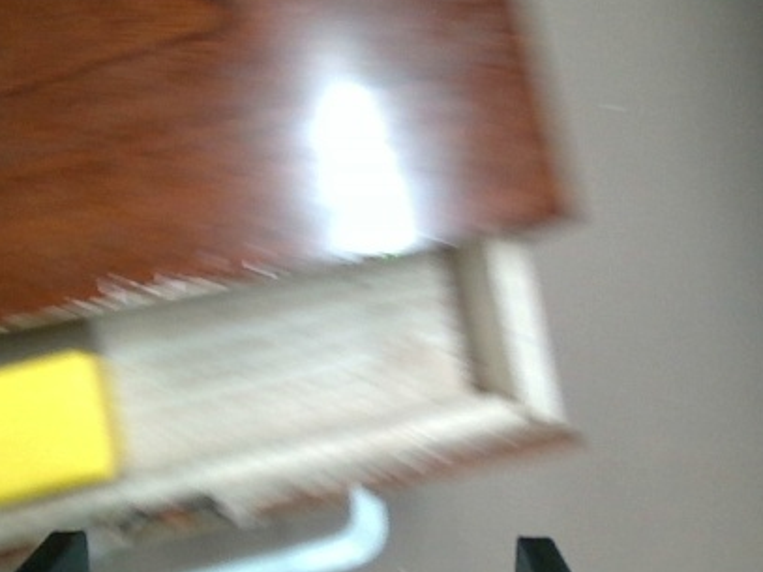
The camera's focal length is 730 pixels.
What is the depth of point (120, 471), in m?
0.301
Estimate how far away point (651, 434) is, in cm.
49.6
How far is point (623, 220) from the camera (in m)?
0.513
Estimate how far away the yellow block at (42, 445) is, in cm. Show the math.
Physical size ≈ 5.1 cm
Opposite edges: (24, 363), (54, 493)
Size in the image = √((54 − 24)² + (493 − 363)²) = 133 px
Distance from the camera = focal length × physical size / size in the image = 730 × 5.1 / 133 = 28.0 cm
